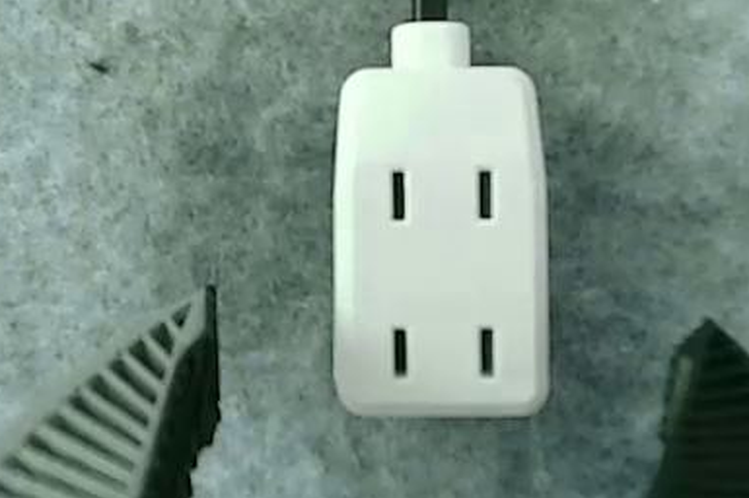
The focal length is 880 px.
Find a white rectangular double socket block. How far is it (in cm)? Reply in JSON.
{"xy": [438, 187], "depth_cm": 11.5}
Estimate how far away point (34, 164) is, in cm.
14.4
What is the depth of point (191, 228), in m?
0.143
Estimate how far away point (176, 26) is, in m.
0.144
